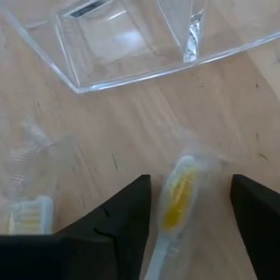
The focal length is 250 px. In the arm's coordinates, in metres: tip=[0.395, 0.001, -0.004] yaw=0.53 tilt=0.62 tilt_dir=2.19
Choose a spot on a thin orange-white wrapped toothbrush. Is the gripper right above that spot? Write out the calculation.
Thin orange-white wrapped toothbrush: at (178, 204)
Where the gripper would land: (191, 183)
Error right in the image ≈ -0.006 m
Error up in the image ≈ -0.009 m
Image right, in the arm's axes = (cos(yaw), sin(yaw)) = (cos(0.53), sin(0.53)) = (0.863, 0.506)
Image up, in the arm's axes = (-sin(yaw), cos(yaw)) = (-0.506, 0.863)
Move = error right × image right + error up × image up = -0.006 × (0.863, 0.506) + (-0.009) × (-0.506, 0.863) = (-0.001, -0.011) m
Target = tip + move = (0.395, 0.001) + (-0.001, -0.011) = (0.394, -0.010) m
Distance to move = √((-0.001)² + (-0.011)²) = 0.011 m
Lined up (within 0.02 m)? 0.011 < 0.02, so yes
